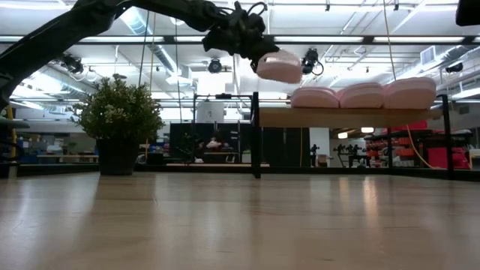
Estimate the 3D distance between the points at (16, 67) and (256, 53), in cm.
47.1
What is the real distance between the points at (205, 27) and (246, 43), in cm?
14.6
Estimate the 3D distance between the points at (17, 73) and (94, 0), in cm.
18.7
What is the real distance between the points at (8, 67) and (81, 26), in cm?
13.9
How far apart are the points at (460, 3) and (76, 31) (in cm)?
58.6
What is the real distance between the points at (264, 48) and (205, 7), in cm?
18.4
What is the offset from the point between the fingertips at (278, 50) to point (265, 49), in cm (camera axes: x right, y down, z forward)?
-3.2, -0.2, 0.1
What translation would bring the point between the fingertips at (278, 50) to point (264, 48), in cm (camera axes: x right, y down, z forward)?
-3.4, -0.6, 0.2
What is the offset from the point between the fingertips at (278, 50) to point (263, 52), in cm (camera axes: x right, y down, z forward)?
-3.5, 0.1, 0.7
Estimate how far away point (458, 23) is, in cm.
28.9
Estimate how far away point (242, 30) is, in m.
0.573
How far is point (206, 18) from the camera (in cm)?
61.5
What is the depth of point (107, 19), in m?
0.492
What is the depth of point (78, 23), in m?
0.461
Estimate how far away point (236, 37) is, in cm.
55.9
